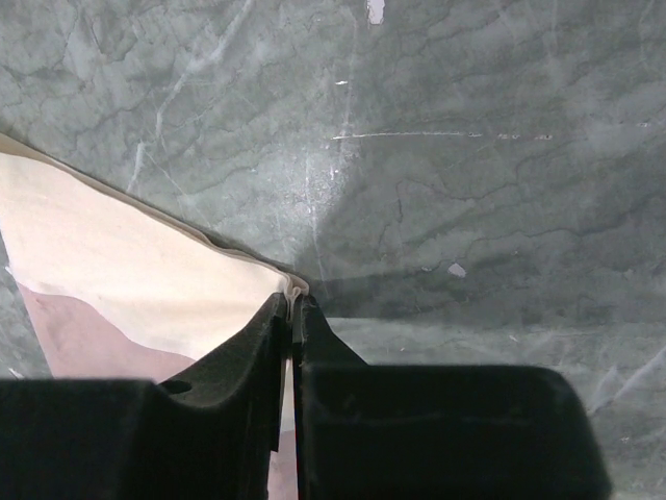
<question>From where this photo was taken, how far away is point <623, 269> (cm)? Answer in a sentence.</question>
<answer>It's about 10.4 cm away.</answer>
<question>Of the two, point <78, 371> and point <571, 152>, which is closest to the camera? Tell me briefly.</question>
<answer>Closer: point <571, 152></answer>
<question>Which is more close to camera, point <261, 234> or point <260, 72>? Answer in a sentence.</question>
<answer>Point <260, 72> is nearer the lens.</answer>
<question>Find the real distance, not the image one, between point <571, 152> and point <261, 234>. (in cm) Answer in a sentence.</question>
<answer>It comes to 8.6 cm.</answer>
<question>Guess how far point <592, 148> is from the lens. (in cm) Tell me briefly.</question>
<answer>Estimated at 9.2 cm.</answer>
<question>I'd like the distance from the camera to point <476, 47>. (in cm) Answer in a sentence.</question>
<answer>It's roughly 8.8 cm from the lens.</answer>
<question>How far is point <476, 47> away from point <592, 148> (cm)? Tell me briefly.</question>
<answer>Around 3.1 cm.</answer>
